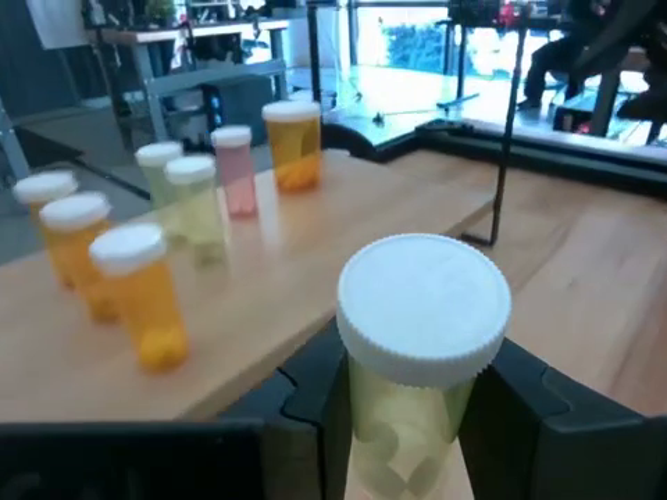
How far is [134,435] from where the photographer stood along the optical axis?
0.117ft

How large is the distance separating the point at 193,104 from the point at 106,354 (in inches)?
144.47

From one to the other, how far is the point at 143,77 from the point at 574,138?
317.7cm

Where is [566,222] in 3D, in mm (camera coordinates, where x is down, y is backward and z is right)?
(-25, -401, 213)

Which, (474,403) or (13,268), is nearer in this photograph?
(474,403)

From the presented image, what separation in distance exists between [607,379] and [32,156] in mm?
4040

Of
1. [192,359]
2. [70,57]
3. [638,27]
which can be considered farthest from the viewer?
[70,57]

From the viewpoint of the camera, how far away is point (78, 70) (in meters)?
4.26

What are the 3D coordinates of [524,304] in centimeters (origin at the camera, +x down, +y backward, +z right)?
(3.8, -30.0, 13.0)

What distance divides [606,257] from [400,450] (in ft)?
1.10

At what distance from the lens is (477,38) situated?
3976mm

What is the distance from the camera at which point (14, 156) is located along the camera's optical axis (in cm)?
260.0

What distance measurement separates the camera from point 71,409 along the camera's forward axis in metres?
0.19

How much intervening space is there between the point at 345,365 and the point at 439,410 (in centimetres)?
1.7

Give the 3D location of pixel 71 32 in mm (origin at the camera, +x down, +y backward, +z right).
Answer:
(-1944, -4118, -2337)

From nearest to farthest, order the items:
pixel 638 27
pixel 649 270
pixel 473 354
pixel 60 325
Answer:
pixel 473 354
pixel 60 325
pixel 638 27
pixel 649 270

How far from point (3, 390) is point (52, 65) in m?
4.87

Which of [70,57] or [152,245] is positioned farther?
[70,57]

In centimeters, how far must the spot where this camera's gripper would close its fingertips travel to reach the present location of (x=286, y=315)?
13.0

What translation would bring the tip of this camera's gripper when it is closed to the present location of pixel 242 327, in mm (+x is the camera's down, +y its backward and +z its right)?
(18, -118, -60)

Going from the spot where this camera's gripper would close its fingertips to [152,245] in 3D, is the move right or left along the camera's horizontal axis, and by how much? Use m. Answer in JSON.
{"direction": "left", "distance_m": 0.085}

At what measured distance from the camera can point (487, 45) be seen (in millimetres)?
3953

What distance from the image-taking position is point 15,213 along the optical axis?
99.58 inches

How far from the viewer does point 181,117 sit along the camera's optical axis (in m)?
3.57

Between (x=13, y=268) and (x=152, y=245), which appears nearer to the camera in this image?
(x=152, y=245)

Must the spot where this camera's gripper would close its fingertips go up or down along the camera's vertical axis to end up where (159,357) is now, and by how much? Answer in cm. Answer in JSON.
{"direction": "down", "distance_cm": 2.8}

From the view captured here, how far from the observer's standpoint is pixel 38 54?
13.140ft
